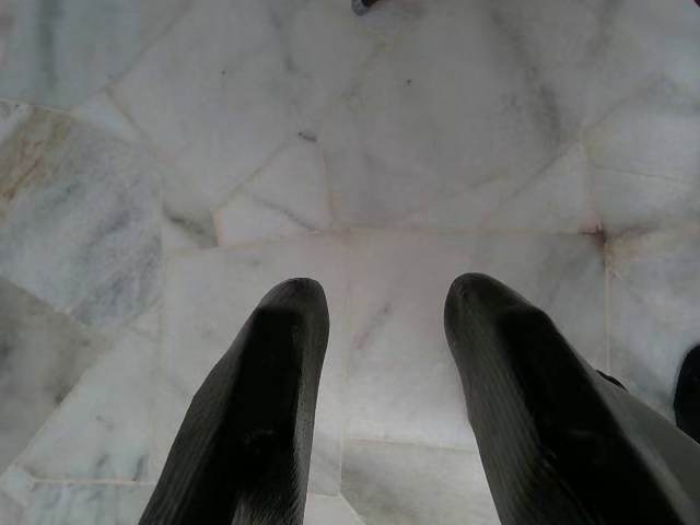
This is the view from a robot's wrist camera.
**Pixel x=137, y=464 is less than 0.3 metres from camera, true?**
no

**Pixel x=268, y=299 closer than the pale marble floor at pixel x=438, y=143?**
yes

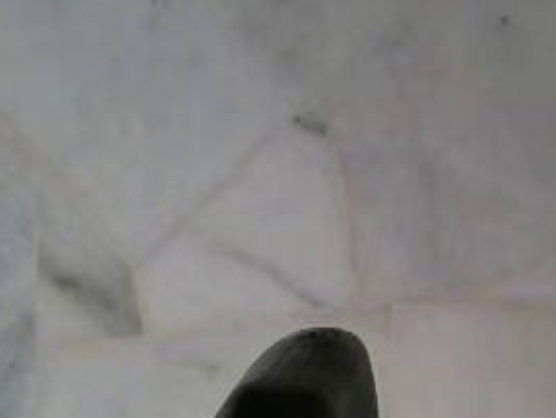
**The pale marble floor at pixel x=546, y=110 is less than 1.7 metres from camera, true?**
yes

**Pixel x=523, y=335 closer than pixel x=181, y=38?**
yes

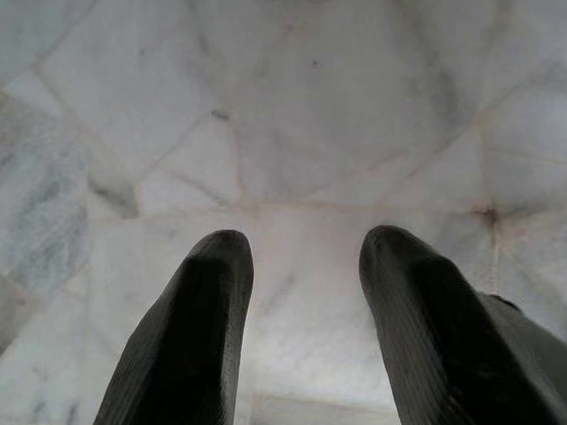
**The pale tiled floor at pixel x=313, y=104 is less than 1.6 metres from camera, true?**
yes

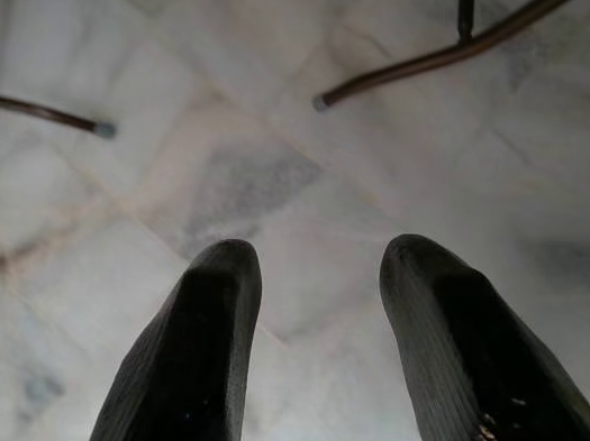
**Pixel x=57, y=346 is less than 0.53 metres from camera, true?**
no

